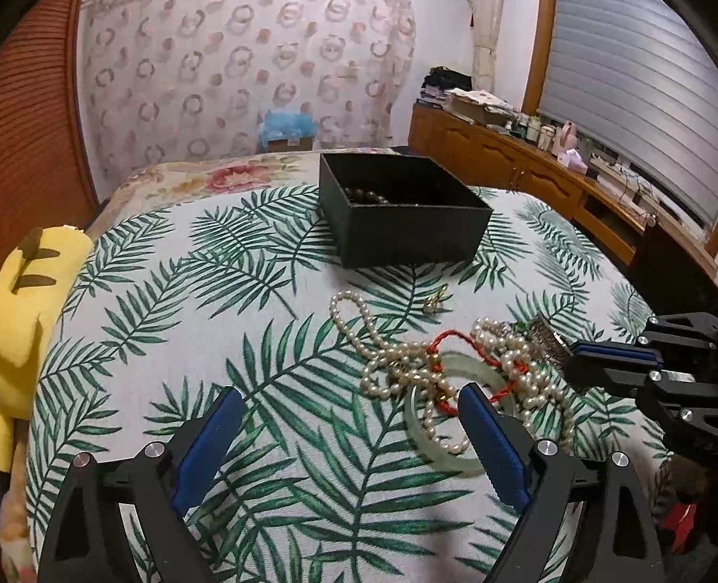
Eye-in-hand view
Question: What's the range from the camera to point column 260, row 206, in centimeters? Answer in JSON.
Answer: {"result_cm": 29}

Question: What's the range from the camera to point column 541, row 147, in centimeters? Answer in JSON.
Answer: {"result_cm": 136}

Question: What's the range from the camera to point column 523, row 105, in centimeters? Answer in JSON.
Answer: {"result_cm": 146}

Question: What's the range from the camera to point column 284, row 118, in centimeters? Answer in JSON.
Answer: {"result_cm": 171}

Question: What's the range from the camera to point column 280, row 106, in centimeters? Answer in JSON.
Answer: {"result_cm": 168}

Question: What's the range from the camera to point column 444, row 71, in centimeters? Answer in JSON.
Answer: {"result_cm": 165}

